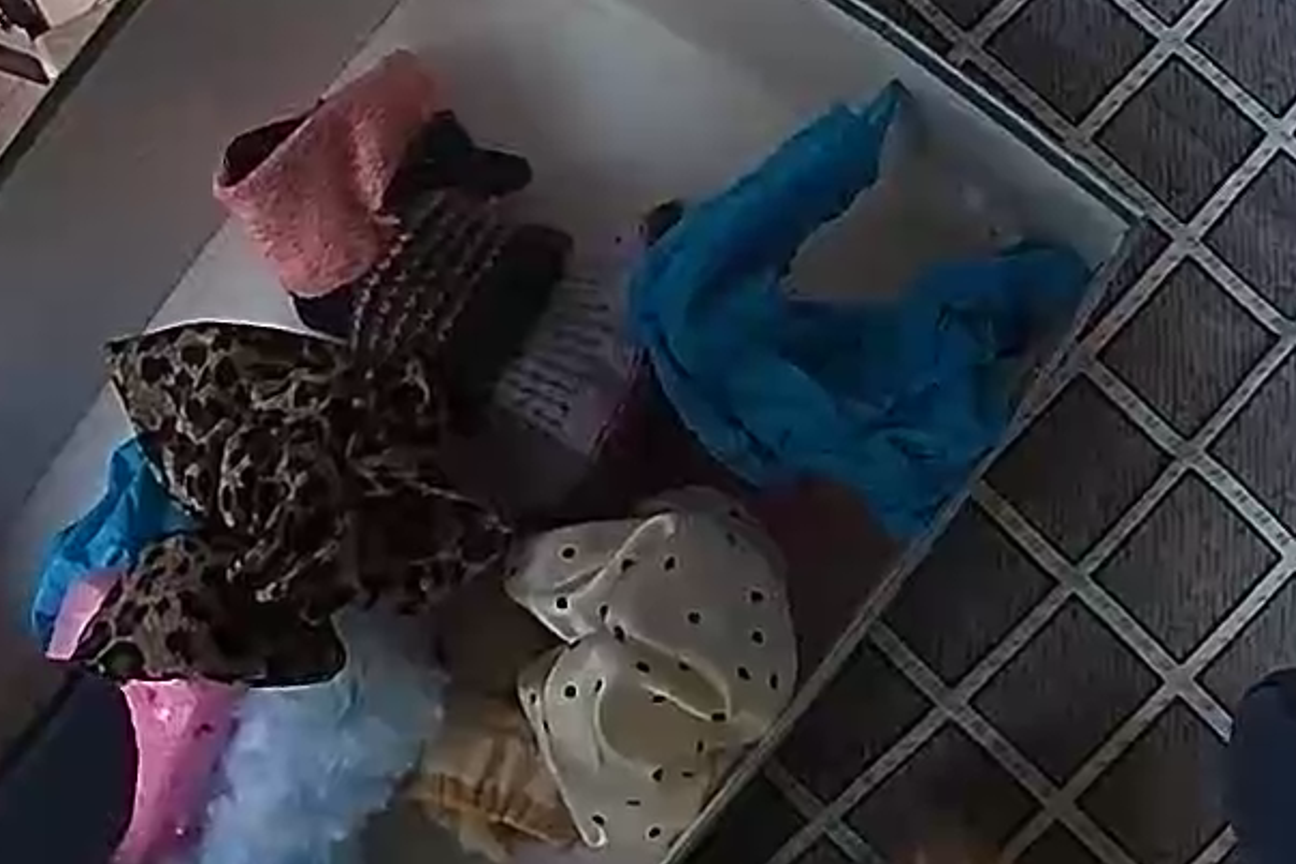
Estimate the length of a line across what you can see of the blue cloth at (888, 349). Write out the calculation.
True size ≈ 6.7 cm
Endpoints: (721, 193), (992, 447)
Size in pixels = √((992 − 721)² + (447 − 193)²) = 371 px
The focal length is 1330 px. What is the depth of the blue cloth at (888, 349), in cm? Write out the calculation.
Distance = focal length × true size / size in pixels = 1330 × 6.7 / 371 = 24.0 cm
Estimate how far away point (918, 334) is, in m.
0.240
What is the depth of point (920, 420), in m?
0.230
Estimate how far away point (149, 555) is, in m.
0.257
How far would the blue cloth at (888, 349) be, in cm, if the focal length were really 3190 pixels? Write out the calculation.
Distance = focal length × true size / size in pixels = 3190 × 6.7 / 371 = 57.6 cm
